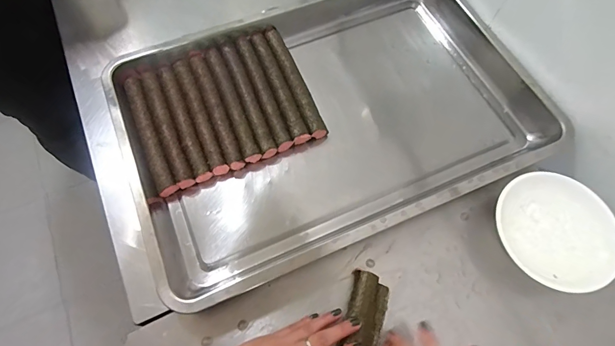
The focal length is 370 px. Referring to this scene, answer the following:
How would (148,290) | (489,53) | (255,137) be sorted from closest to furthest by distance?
(148,290) → (255,137) → (489,53)

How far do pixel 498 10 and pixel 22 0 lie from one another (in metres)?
0.834

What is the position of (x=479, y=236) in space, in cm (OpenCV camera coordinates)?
(23.0, 8.5, 51.4)

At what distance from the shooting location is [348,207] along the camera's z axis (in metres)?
0.511

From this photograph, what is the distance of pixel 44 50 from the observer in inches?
31.80

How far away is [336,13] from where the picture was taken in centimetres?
61.8

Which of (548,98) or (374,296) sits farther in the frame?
(548,98)

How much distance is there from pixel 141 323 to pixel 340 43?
20.00 inches

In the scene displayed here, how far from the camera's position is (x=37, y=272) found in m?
1.242

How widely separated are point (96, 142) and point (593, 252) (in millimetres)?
672

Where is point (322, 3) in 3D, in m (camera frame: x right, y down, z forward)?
(0.024, -0.283, 0.606)

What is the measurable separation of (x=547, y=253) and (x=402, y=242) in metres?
0.177

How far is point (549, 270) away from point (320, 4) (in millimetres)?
504

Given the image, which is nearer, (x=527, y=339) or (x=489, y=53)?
(x=527, y=339)

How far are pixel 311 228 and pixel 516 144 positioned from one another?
33.5 cm

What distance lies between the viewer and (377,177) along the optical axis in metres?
0.529

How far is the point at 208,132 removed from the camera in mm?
518

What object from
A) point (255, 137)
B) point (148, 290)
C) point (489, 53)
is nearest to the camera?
point (148, 290)

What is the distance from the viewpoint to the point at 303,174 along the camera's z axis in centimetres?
53.3

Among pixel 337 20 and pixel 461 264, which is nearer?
pixel 461 264

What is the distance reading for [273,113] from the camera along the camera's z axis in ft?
1.770

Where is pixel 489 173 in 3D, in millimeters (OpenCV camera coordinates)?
(236, -1, 496)

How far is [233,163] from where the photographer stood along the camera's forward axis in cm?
50.8
